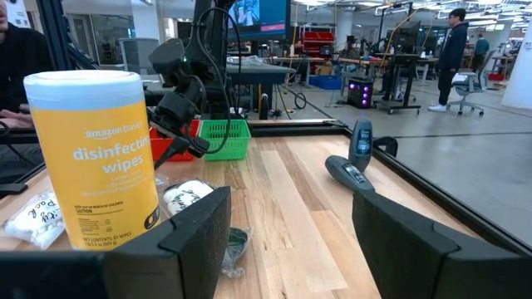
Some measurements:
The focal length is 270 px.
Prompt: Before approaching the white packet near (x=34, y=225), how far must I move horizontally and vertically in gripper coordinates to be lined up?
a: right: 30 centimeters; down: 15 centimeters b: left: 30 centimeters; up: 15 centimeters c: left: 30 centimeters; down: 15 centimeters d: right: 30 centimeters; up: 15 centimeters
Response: c: left: 30 centimeters; down: 15 centimeters

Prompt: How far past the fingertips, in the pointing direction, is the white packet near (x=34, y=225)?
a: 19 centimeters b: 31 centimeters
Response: a: 19 centimeters

